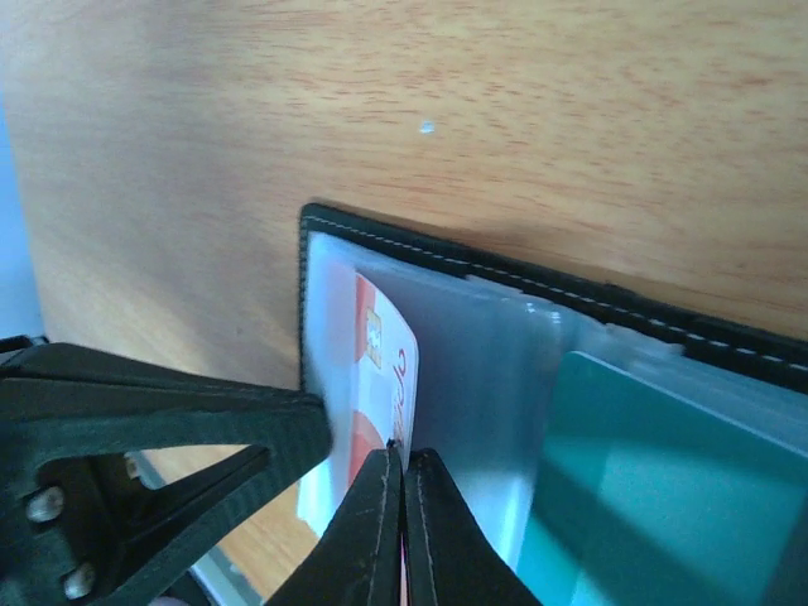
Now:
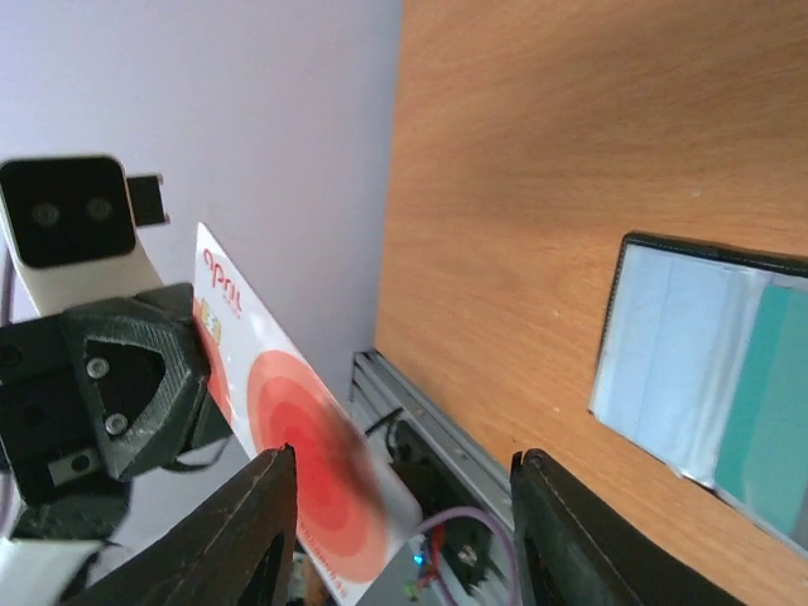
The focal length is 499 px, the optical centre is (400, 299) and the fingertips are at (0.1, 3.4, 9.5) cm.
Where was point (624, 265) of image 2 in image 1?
[310, 269]
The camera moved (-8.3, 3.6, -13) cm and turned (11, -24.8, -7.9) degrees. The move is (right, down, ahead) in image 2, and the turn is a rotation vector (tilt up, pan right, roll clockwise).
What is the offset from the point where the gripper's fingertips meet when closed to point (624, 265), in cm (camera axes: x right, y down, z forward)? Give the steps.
In image 1: (310, 269)
Lens distortion: small
With the camera's turn undone = (310, 269) rotated by (-11, 24.8, 7.9) degrees = (528, 370)
Disparity in y = 370 − 265 = 105 px
Pixels from centre = 370 − 299 = 71 px
Depth = (focal length × move down − pixels from centre × move ahead) / disparity = (499 × 3.6 − 71 × (-13)) / 105 = (1796.4 − (-923)) / 105 = 2719.4 / 105 = 25.9 cm
Right of the camera = (x − centre x) × depth / focal length = (624 − 400) × 25.9 / 499 = 11.6 cm
Down from the camera = (y − centre y) × depth / focal length = (265 − 299) × 25.9 / 499 = -1.8 cm
Offset = (right, down, depth) − fingertips = (11.6, -1.8, 25.9) − (0.1, 3.4, 9.5) = (11.5, -5.2, 16.4) cm
Would the fingertips close on that exact spot? no
